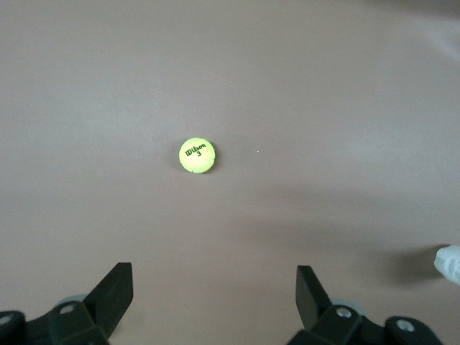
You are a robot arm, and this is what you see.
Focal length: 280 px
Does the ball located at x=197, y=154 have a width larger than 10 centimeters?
No.
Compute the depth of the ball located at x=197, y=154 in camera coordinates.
Approximately 51.9 centimeters.
